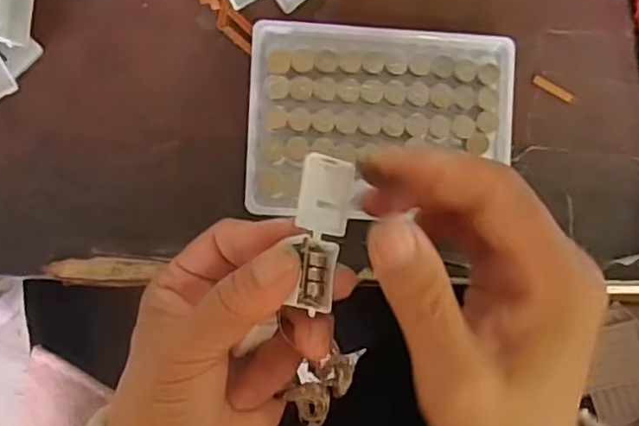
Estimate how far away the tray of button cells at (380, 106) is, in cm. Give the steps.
Endpoints: (248, 118), (513, 118)
Real size ≈ 13.1 cm
Size in pixels = 513 - 248 = 265 px
Focal length ≈ 630 px
Depth = focal length * real size / size in pixels = 630 * 13.1 / 265 = 31.1 cm
